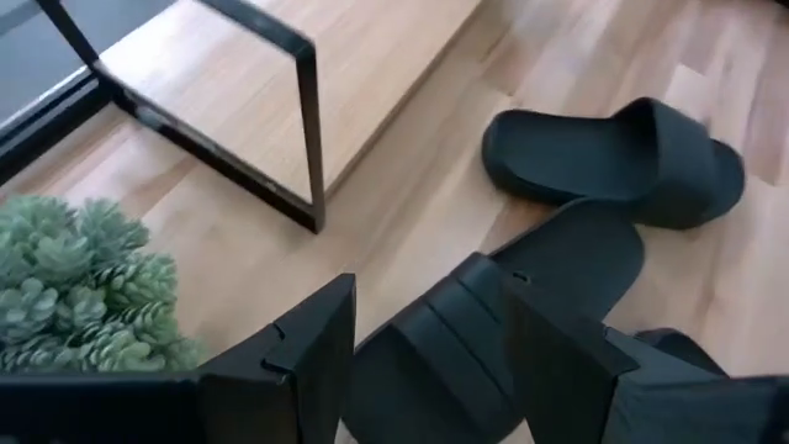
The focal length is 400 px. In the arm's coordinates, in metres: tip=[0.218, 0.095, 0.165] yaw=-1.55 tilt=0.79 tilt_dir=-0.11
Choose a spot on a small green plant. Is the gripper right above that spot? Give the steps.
Small green plant: at (74, 284)
Going straight down, the gripper lands at: (382, 359)
Error right in the picture ≈ -0.142 m
Error up in the picture ≈ 0.019 m
Picture right, in the arm's axes = (cos(yaw), sin(yaw)) = (cos(-1.55), sin(-1.55)) = (0.021, -1.000)
Picture up, in the arm's axes = (-sin(yaw), cos(yaw)) = (1.000, 0.021)
Move = error right × picture right + error up × picture up = -0.142 × (0.021, -1.000) + 0.019 × (1.000, 0.021) = (0.016, 0.142) m
Target = tip + move = (0.218, 0.095) + (0.016, 0.142) = (0.234, 0.237) m
Length of the move = √(0.016² + 0.142²) = 0.143 m
Lined up (within 0.02 m)? 0.143 ≥ 0.02, so no
